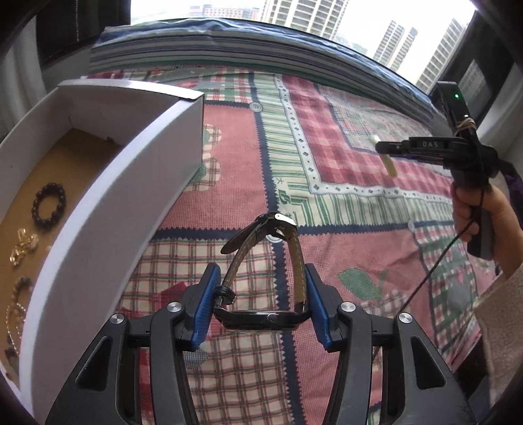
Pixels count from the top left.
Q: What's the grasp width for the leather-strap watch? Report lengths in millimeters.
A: 43
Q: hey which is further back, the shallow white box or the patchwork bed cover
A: patchwork bed cover
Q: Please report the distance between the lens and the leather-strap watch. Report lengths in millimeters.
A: 123
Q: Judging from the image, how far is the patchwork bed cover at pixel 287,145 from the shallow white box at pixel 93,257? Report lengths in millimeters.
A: 285
